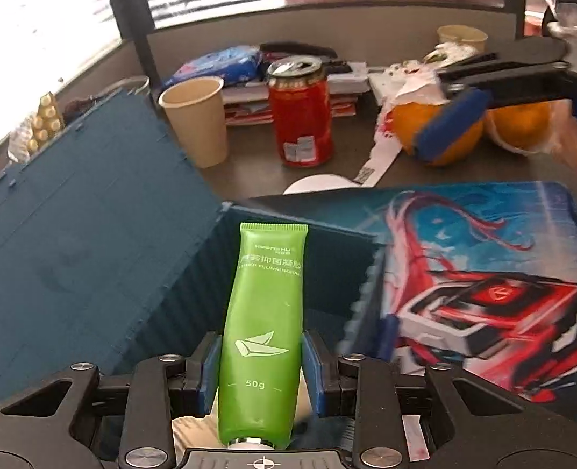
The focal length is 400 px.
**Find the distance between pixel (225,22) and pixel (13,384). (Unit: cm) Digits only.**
59.7

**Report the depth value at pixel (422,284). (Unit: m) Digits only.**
0.311

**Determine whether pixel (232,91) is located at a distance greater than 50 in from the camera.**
nope

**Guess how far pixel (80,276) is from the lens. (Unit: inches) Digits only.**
7.1

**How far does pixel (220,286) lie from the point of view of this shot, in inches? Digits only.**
10.6

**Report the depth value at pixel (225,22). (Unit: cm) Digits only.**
57.5

